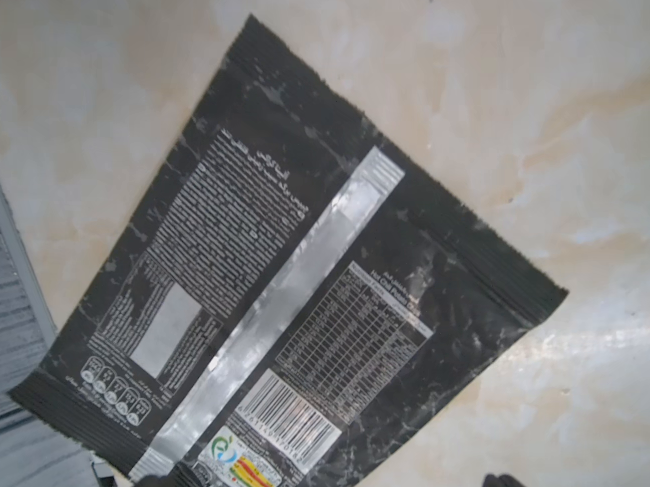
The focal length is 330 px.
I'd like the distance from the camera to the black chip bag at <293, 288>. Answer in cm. 14.6 centimeters
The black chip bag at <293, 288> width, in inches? 7.8 inches
